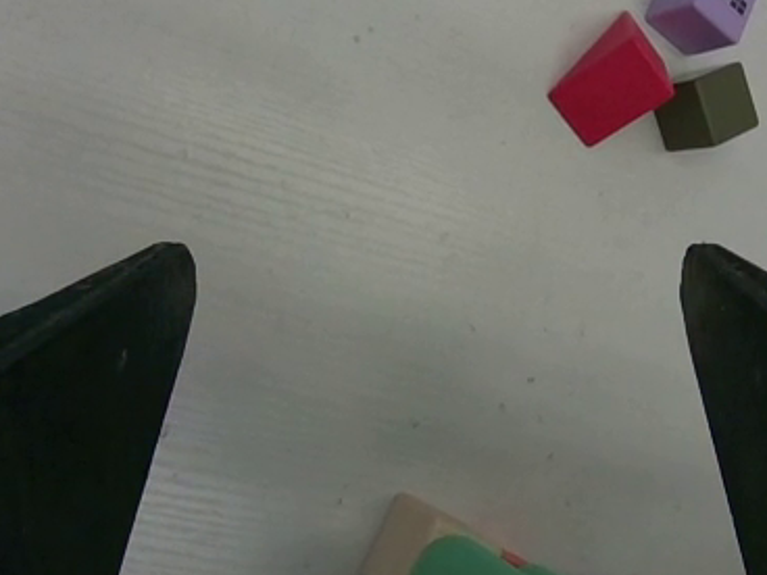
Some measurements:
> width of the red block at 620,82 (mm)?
43 millimeters
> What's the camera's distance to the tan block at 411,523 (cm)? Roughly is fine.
27 centimeters
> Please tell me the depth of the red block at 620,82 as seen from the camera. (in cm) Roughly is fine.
32 centimeters
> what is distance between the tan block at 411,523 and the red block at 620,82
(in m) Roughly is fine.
0.18 meters
